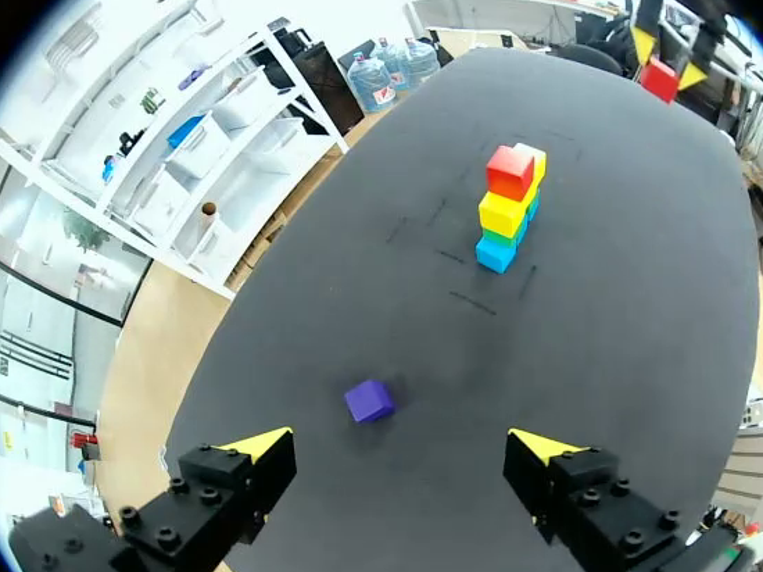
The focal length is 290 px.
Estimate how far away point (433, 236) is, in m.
0.321
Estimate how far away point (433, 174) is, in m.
0.352
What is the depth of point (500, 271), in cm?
27.8
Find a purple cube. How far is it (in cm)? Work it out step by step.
Position in the image: (369, 400)
Opposite edges: (361, 385), (377, 419)
Span in pixels = √((377 − 361)² + (419 − 385)²) = 38 px
Actual span ≈ 3.4 cm
Depth = focal length × actual span ÷ span in pixels = 290 × 3.4 ÷ 38 = 25.9 cm
